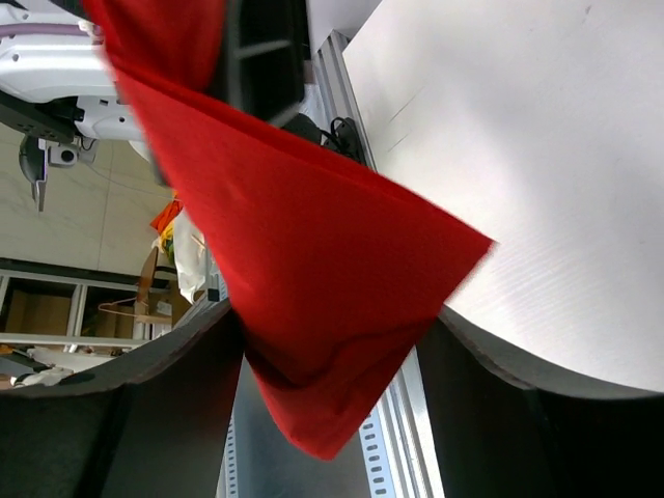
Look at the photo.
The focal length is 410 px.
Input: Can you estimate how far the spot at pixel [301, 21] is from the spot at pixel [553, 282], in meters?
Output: 0.29 m
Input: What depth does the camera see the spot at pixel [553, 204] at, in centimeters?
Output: 35 cm
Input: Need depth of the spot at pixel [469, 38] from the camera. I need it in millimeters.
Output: 455 mm
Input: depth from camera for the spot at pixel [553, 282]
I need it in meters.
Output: 0.33 m
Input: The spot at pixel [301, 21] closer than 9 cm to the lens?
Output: No
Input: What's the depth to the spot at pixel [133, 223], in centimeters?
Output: 274 cm
